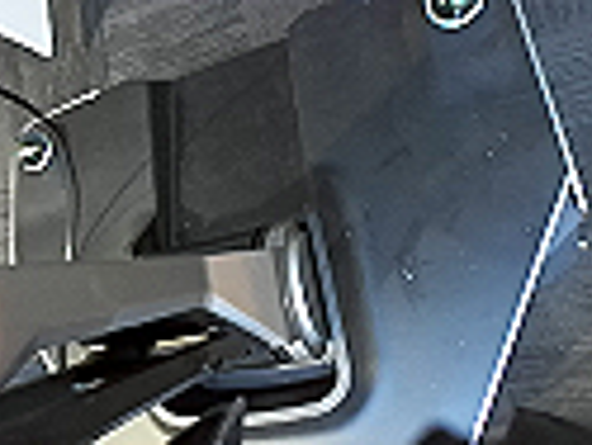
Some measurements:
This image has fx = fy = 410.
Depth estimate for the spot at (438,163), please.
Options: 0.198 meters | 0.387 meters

0.387 meters

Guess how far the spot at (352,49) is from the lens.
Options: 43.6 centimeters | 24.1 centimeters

43.6 centimeters

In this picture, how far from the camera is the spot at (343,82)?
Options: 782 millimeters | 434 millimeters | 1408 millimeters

434 millimeters

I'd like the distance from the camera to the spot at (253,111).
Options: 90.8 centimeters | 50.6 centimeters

50.6 centimeters

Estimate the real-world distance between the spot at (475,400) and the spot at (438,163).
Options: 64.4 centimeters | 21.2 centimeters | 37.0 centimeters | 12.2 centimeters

21.2 centimeters

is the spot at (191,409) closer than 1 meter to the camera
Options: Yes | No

Yes

